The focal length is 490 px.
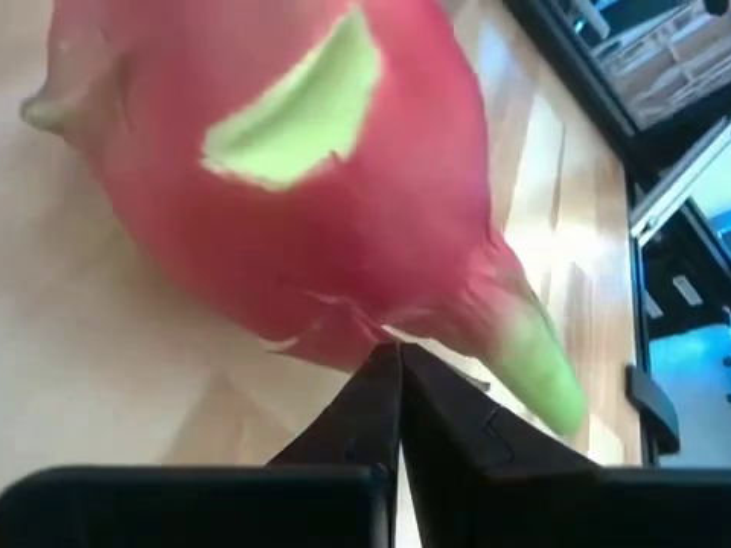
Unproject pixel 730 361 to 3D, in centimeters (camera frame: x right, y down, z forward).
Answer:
(252.4, 60.6, 340.0)

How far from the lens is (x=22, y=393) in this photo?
0.102 m

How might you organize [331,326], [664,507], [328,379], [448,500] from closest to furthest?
[664,507] < [448,500] < [331,326] < [328,379]

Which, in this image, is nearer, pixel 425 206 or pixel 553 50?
pixel 425 206

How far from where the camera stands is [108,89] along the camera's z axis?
0.095 meters

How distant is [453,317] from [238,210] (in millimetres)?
57

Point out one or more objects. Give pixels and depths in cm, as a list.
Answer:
- dragon fruit [282,169]: 9.5 cm

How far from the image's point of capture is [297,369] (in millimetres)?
151

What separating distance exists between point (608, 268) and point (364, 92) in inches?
12.40

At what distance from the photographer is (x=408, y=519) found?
6.11 inches

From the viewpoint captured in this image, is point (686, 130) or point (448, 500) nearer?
point (448, 500)

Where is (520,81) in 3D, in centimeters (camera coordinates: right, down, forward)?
(12.2, -15.2, 39.0)

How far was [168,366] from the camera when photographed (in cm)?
12.5

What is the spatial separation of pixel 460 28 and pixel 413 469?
0.340 meters

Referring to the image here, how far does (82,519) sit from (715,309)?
673 mm

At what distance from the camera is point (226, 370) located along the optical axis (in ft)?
0.442

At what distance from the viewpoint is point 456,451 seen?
0.065 m

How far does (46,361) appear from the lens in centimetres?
10.7
